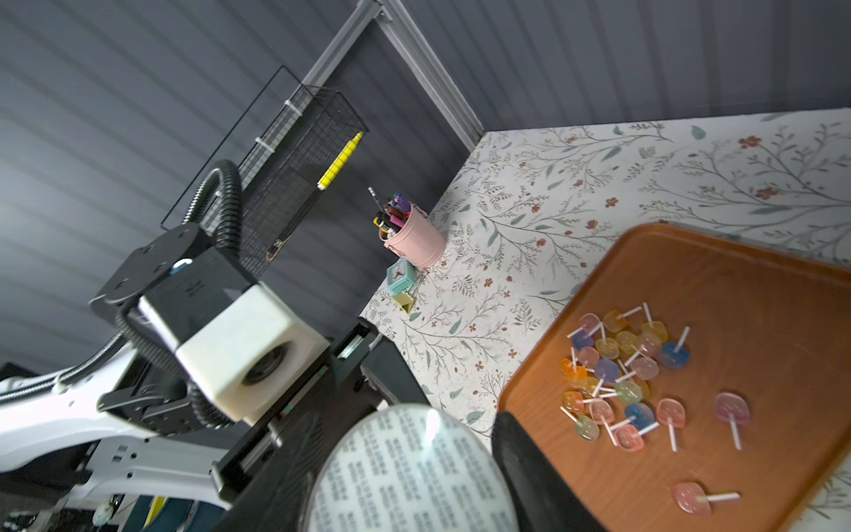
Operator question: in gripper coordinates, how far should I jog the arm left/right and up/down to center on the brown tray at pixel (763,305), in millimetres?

right by 320mm / down by 68mm

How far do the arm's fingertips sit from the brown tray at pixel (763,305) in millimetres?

about 367mm

